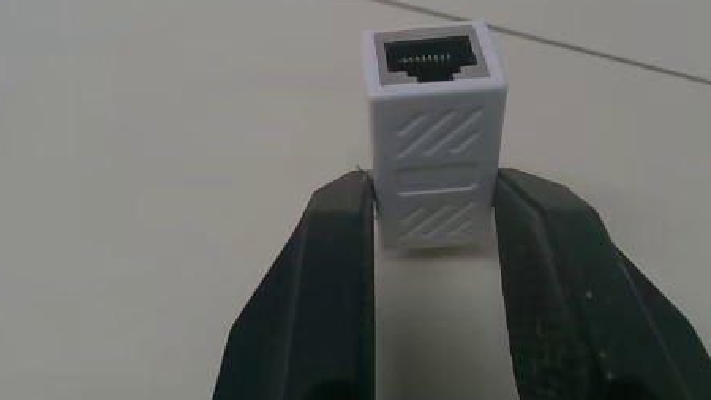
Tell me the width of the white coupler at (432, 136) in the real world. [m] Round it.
0.02 metres.
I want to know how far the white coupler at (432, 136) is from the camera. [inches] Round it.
4 inches.
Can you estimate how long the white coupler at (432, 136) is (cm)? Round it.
4 centimetres.
